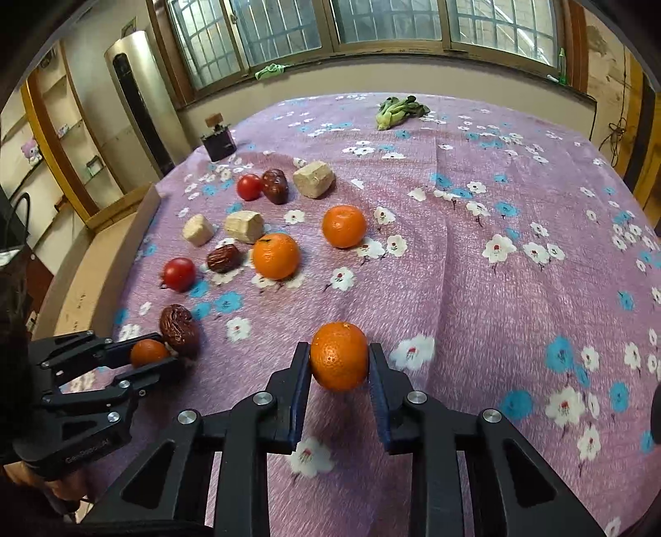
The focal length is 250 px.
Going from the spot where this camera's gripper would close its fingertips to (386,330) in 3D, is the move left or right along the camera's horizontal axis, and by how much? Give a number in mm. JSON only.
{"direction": "right", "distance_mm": 28}

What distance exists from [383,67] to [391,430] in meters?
1.395

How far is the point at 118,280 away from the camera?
0.219 m

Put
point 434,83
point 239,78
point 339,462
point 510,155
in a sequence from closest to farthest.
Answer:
point 339,462 < point 510,155 < point 434,83 < point 239,78

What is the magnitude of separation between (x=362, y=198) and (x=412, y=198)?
0.046m

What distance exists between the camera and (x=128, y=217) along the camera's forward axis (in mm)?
334

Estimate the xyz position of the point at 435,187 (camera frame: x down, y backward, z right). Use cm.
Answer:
(-9.2, -21.5, 9.3)

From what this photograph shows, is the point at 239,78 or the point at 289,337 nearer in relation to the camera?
the point at 289,337

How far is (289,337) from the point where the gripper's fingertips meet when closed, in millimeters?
43

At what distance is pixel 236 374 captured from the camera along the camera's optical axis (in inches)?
5.82

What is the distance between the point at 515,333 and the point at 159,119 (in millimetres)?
2193

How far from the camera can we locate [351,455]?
0.109 m

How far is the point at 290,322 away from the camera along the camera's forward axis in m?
0.165

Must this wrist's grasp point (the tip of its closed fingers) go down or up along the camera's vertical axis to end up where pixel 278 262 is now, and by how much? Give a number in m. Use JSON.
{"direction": "up", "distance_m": 0.052}

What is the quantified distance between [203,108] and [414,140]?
194.4cm

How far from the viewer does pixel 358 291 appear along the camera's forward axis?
0.169m

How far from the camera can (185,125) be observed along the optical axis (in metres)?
1.571

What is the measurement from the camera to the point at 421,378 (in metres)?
0.113

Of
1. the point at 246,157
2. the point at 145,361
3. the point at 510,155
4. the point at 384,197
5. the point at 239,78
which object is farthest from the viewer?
the point at 239,78

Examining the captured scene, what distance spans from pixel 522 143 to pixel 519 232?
260mm

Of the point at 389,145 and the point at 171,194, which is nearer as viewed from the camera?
the point at 389,145

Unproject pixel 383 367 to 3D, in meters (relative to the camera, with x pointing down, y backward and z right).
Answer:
(0.033, -0.098, 0.018)

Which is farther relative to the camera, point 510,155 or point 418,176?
point 510,155

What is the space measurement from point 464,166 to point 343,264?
20.1 cm

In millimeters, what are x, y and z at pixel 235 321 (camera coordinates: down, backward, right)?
(26, -174, -74)

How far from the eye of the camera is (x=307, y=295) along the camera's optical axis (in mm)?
176

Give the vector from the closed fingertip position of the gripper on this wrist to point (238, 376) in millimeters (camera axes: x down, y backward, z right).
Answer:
(22, -17, -64)
